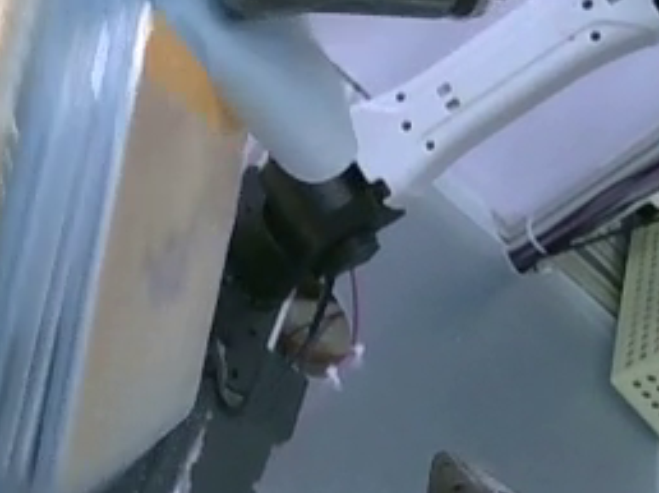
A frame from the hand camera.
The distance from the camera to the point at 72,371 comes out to 0.109 meters.
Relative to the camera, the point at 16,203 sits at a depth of 0.097 meters.
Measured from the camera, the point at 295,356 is 0.710 meters away.
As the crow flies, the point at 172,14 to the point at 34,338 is 0.046 meters.
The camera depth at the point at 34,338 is 0.103 meters.
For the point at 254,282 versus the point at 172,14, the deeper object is the point at 254,282.
